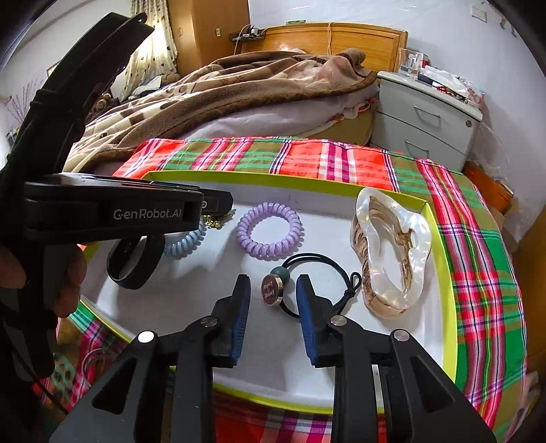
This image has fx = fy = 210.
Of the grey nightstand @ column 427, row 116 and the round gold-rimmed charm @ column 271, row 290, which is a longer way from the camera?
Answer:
grey nightstand
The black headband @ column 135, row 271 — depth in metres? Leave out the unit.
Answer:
0.126
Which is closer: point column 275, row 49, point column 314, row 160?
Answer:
point column 314, row 160
